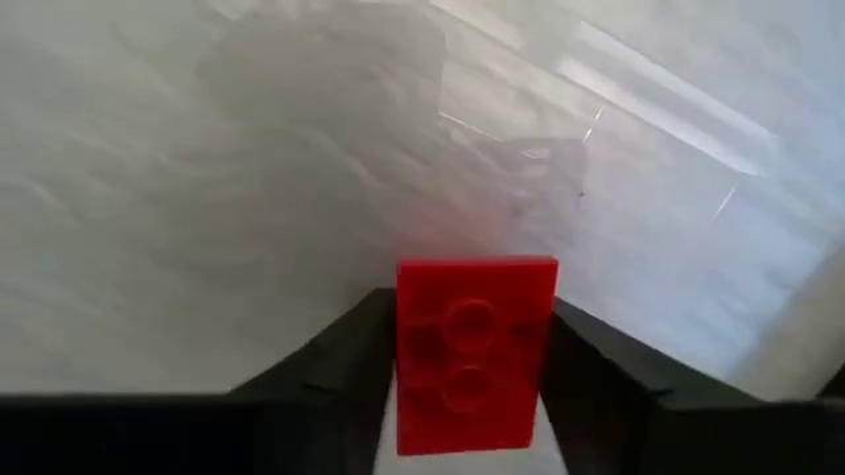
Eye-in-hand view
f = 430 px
[request] Determine whether the small red block located at (474, 346) is narrower than 2cm. Yes or no?
[reply] no
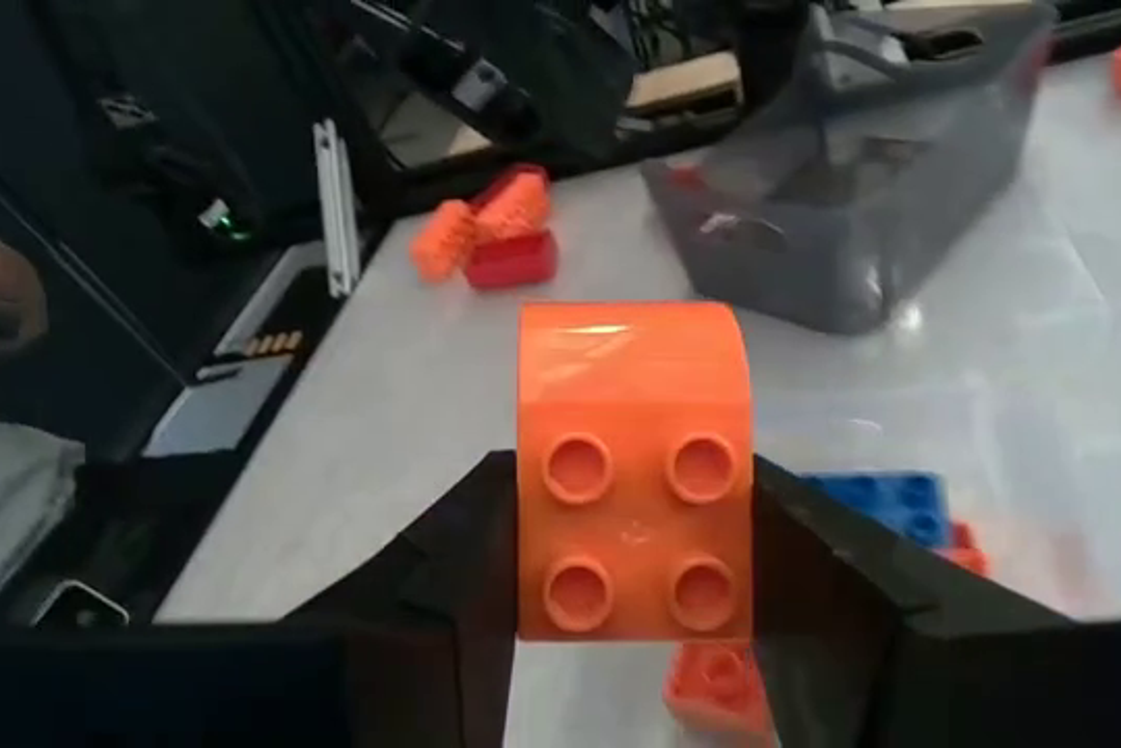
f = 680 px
[request] Determine whether the small orange four-stud plastic brick located at (627, 466) is narrower than 7cm. Yes or no?
[reply] yes
